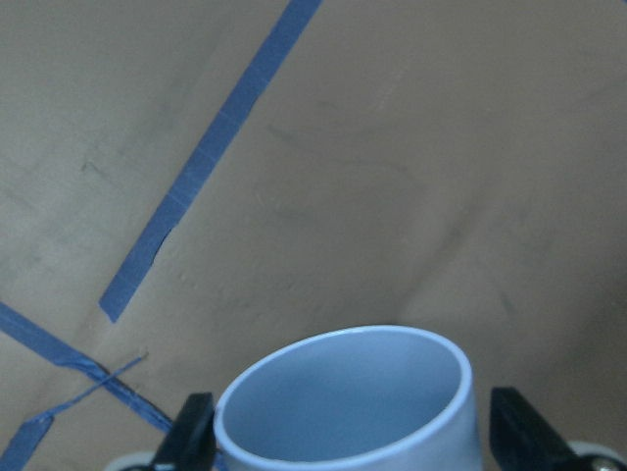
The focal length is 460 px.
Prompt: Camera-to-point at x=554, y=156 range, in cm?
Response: About 17.6 centimeters from the camera.

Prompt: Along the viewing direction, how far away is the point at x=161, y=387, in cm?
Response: The point at x=161, y=387 sits about 18.2 centimeters away.

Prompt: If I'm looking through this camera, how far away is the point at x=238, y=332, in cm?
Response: 18.1 centimeters from the camera.

